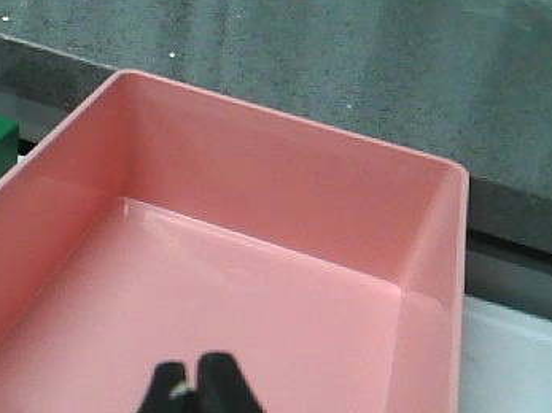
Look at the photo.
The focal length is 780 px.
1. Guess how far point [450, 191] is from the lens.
0.502 meters
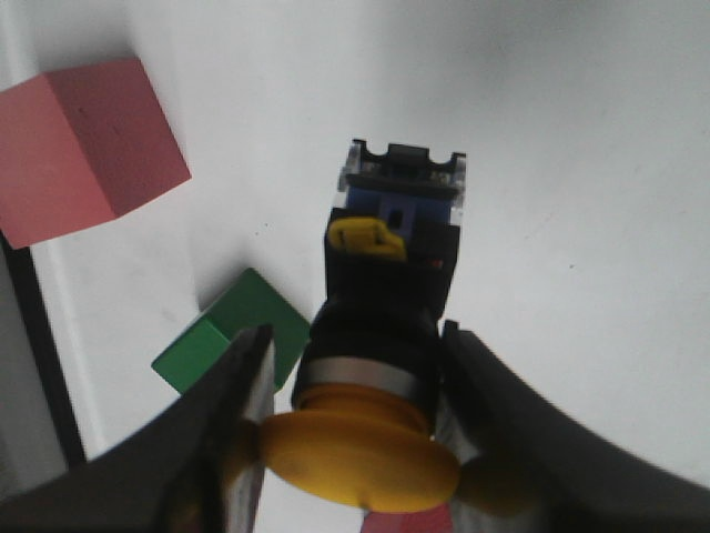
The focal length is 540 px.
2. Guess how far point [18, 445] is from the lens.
0.332 meters
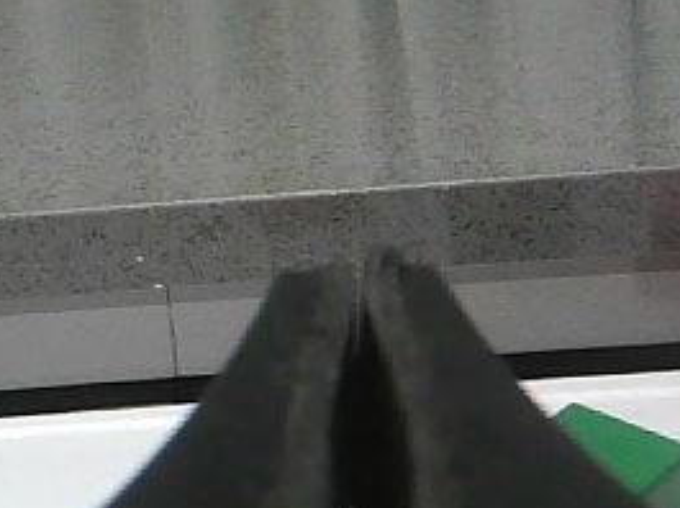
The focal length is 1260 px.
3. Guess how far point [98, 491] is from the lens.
0.533 meters
